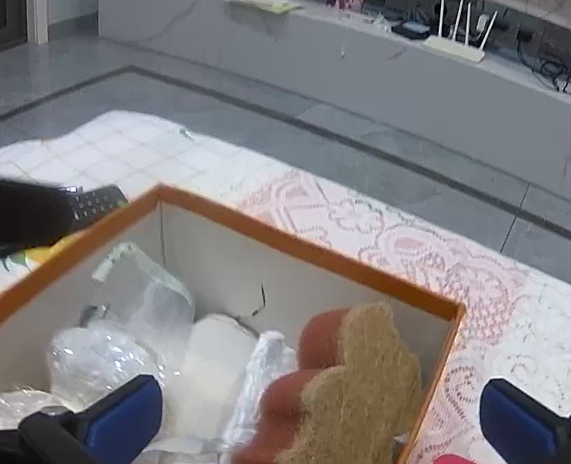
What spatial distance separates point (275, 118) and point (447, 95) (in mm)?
541

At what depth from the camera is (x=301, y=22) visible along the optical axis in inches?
65.37

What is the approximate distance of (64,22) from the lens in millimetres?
2164

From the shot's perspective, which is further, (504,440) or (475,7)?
(475,7)

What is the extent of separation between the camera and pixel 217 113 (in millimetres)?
1629

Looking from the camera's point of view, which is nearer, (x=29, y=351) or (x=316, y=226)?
(x=29, y=351)

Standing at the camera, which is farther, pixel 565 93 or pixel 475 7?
pixel 475 7

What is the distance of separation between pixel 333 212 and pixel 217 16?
1.538 meters

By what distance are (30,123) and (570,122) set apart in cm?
161.4

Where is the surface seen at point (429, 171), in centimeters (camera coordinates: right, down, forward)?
(40.9, -17.6, 146.4)

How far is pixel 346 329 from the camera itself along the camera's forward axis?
24.6 centimetres

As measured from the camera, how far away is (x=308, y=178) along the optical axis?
582 mm

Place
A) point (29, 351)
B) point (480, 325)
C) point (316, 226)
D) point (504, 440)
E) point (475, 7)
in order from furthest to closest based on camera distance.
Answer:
1. point (475, 7)
2. point (316, 226)
3. point (480, 325)
4. point (29, 351)
5. point (504, 440)

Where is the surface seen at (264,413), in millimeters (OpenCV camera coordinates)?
(-10, 82, 229)

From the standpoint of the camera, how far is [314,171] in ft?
4.587

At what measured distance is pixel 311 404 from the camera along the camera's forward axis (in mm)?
213

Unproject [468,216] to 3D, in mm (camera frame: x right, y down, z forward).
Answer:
(468, -44, 1301)

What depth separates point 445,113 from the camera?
1548mm

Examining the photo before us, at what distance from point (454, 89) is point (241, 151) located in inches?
43.00

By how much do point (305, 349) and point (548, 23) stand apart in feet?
5.377

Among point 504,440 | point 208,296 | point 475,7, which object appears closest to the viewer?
point 504,440

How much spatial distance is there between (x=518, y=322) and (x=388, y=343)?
22.7 cm

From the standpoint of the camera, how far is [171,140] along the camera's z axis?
62.6 cm
